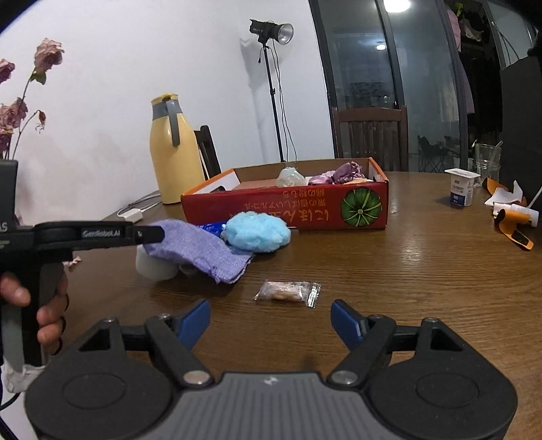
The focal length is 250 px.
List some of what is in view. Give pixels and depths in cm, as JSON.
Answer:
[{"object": "yogurt cup", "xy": [461, 187], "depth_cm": 36.1}, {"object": "small snack packet", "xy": [288, 291], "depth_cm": 23.0}]

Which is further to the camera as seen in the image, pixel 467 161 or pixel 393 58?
pixel 467 161

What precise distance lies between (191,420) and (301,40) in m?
2.212

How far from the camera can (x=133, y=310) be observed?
25.0cm

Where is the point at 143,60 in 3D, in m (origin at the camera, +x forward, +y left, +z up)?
(0.752, 0.547, 0.788)

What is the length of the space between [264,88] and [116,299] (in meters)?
1.996

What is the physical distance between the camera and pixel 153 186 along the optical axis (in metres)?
0.945

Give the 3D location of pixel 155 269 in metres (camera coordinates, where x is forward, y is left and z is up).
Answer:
(0.279, 0.139, -0.029)

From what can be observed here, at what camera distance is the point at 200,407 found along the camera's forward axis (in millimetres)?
45

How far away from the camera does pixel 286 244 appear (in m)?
0.339

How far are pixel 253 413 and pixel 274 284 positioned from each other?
20.6 centimetres

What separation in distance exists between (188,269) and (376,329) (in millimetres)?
256

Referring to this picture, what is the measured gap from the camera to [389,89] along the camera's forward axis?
1.582m

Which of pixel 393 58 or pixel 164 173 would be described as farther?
pixel 393 58

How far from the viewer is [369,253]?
28.7cm

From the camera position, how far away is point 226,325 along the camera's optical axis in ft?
0.713

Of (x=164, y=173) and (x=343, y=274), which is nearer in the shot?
(x=343, y=274)

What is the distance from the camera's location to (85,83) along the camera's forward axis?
53.5cm
